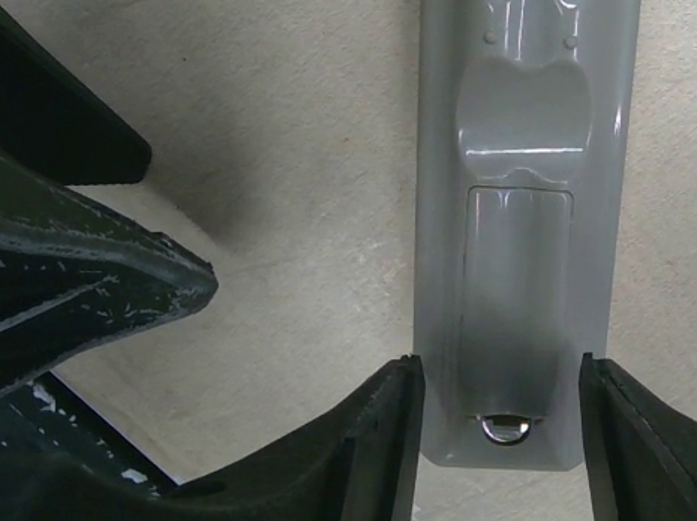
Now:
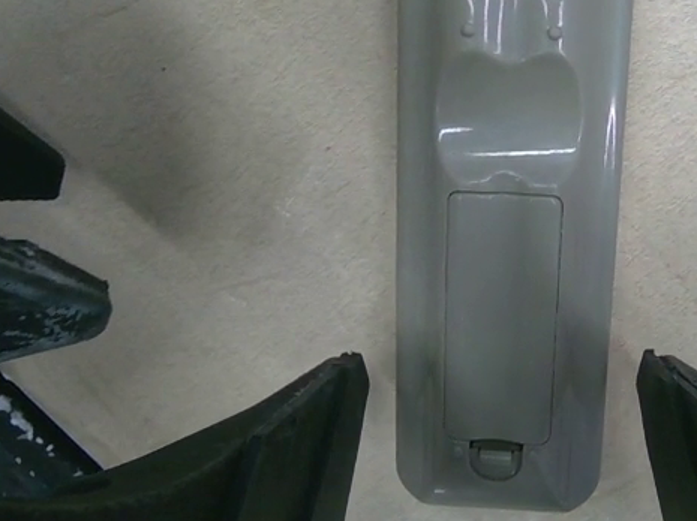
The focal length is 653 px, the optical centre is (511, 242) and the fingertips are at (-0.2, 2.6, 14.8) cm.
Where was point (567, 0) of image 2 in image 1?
[581, 11]
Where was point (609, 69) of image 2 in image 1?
[617, 76]
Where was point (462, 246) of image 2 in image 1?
[479, 235]
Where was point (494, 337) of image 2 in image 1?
[506, 319]
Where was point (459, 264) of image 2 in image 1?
[476, 252]
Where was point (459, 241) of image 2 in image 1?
[476, 231]
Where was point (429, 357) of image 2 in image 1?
[444, 334]
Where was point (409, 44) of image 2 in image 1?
[432, 46]
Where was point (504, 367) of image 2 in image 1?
[514, 345]
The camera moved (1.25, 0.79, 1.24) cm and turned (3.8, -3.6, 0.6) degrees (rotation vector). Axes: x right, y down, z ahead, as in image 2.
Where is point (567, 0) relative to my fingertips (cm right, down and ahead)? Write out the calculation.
Same point in image 1: (581, 11)
Lens distortion: small
With the camera's turn undone = (581, 11) rotated by (-3.8, 3.6, -0.6) degrees = (619, 56)
Disparity in y = 56 - 0 = 56 px
Pixels from centre = 56 - 242 = -186 px
Depth = (focal length × move down - pixels from centre × move ahead) / disparity = (653 × 0.79 - (-186) × 1.24) / 56 = (515.87 - (-230.64)) / 56 = 746.51 / 56 = 13.3 cm
Right of the camera = (x - centre x) × depth / focal length = (567 - 511) × 13.3 / 653 = 1.1 cm
Down from the camera = (y - centre y) × depth / focal length = (0 - 242) × 13.3 / 653 = -4.9 cm
From the fingertips = (right, down, depth) - fingertips = (1.1, -4.9, 13.3) - (-0.2, 2.6, 14.8) = (1.3, -7.5, -1.5) cm
If I closed now, would that point be between the fingertips? no
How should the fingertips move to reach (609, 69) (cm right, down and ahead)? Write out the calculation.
Same point in image 1: (617, 76)
Lens distortion: small
With the camera's turn undone = (617, 76) rotated by (-3.8, 3.6, -0.6) degrees = (656, 118)
Disparity in y = 118 - 69 = 49 px
Pixels from centre = 118 - 242 = -124 px
Depth = (focal length × move down - pixels from centre × move ahead) / disparity = (653 × 0.79 - (-124) × 1.24) / 49 = (515.87 - (-153.76)) / 49 = 669.63 / 49 = 13.7 cm
Right of the camera = (x - centre x) × depth / focal length = (609 - 511) × 13.7 / 653 = 2.1 cm
Down from the camera = (y - centre y) × depth / focal length = (69 - 242) × 13.7 / 653 = -3.6 cm
From the fingertips = (right, down, depth) - fingertips = (2.1, -3.6, 13.7) - (-0.2, 2.6, 14.8) = (2.3, -6.2, -1.1) cm
If I closed now, would that point be between the fingertips? no
